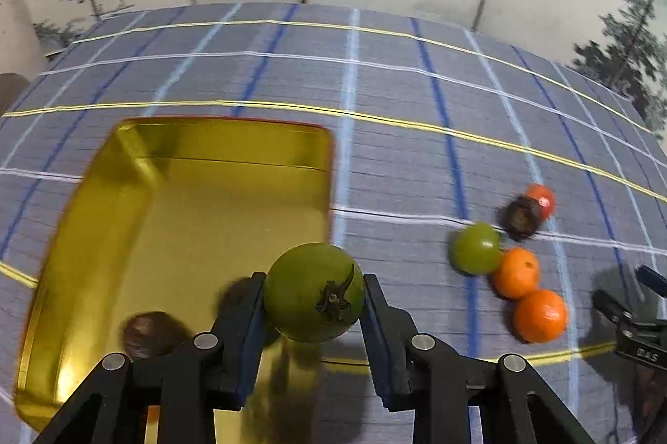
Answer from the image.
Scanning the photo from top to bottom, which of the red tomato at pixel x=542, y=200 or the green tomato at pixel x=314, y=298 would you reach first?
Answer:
the red tomato
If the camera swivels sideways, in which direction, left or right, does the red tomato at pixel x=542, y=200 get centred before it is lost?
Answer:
right
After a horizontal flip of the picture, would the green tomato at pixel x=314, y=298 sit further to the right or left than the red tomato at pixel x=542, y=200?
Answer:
right
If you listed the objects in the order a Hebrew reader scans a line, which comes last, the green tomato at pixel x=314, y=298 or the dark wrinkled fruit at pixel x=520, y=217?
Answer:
the green tomato
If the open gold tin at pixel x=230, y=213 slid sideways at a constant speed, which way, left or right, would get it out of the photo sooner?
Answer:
left
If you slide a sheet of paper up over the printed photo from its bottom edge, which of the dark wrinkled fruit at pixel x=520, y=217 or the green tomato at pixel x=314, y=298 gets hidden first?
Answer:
the green tomato
